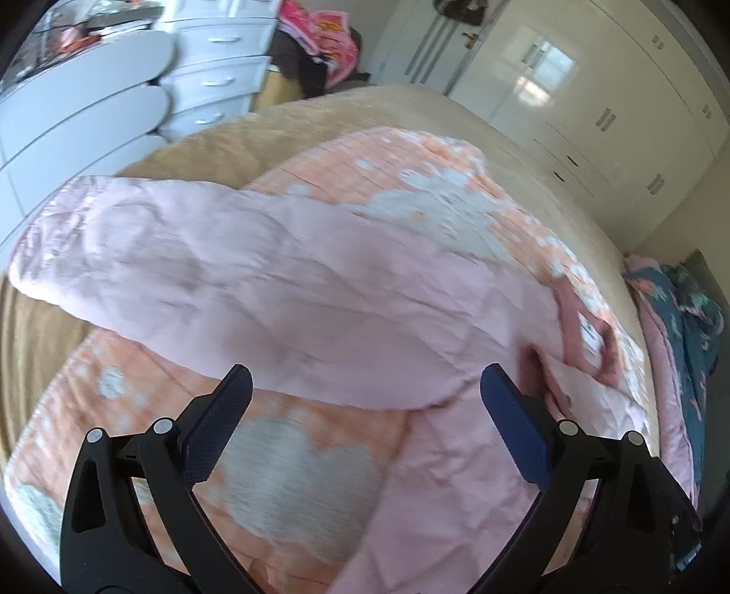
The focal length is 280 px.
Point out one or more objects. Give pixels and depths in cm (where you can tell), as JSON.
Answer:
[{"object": "dark floral duvet", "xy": [693, 328]}, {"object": "orange patterned blanket", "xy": [319, 456], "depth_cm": 16.9}]

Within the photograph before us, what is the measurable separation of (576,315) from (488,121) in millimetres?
2285

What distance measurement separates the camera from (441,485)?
162 millimetres

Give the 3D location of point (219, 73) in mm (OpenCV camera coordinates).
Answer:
(-579, -865, 753)

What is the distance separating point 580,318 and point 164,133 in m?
1.395

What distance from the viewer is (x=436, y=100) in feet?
3.220

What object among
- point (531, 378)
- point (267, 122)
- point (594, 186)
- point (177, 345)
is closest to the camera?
point (177, 345)

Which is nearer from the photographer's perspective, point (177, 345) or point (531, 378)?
point (177, 345)

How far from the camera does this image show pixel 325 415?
0.615ft

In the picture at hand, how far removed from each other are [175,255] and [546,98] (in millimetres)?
2626

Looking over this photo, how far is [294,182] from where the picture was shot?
0.300 meters

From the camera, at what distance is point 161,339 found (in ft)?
0.473

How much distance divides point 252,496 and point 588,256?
41.17 inches

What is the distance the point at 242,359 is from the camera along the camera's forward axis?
0.510ft

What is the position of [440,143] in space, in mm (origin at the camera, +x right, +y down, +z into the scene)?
(154, -299, 499)

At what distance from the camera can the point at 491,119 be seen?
189.2cm

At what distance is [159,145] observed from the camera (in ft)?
2.433
